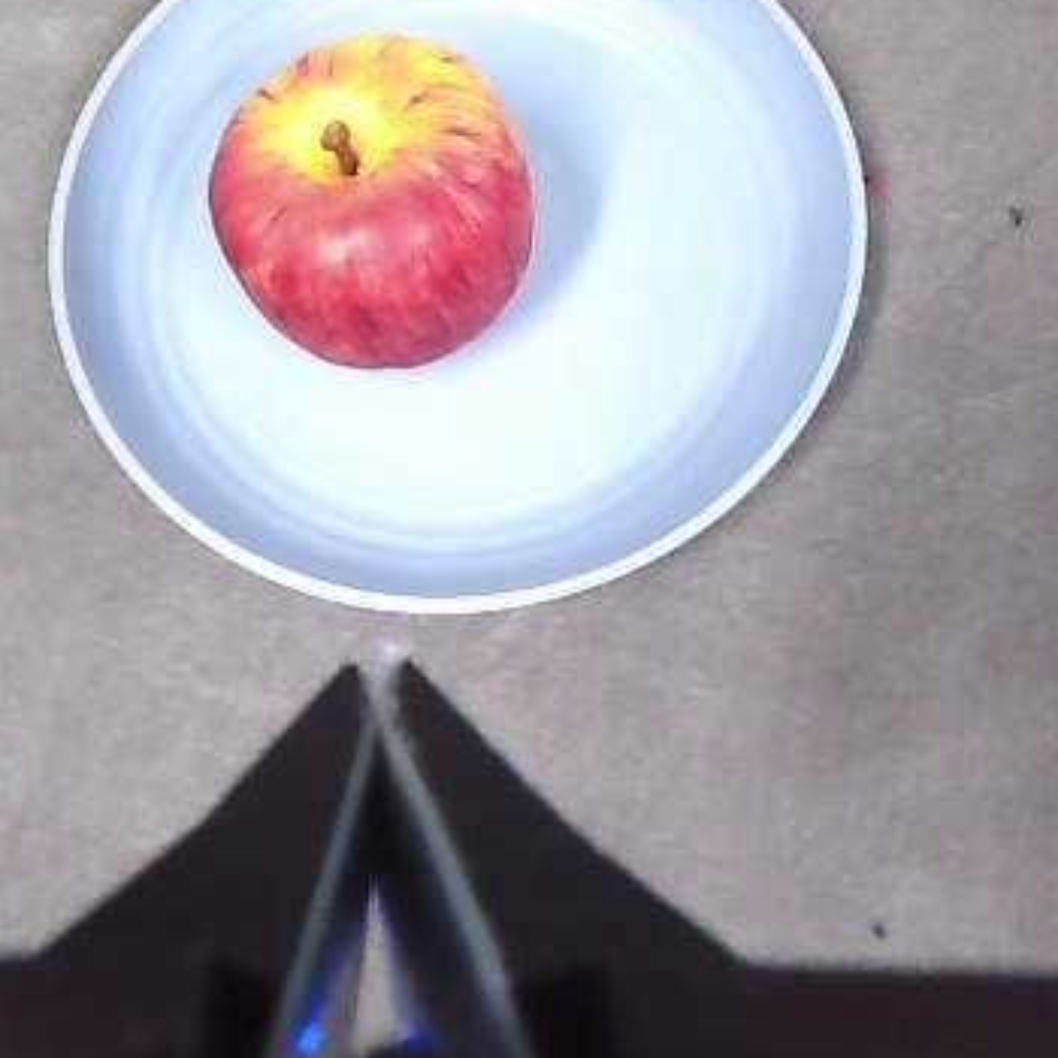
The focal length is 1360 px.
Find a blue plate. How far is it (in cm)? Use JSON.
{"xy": [663, 364], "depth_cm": 34.1}
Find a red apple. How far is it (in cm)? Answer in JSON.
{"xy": [376, 201], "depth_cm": 28.7}
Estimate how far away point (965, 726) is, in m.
0.31
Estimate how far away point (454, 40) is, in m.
0.38
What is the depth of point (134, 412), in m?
0.35
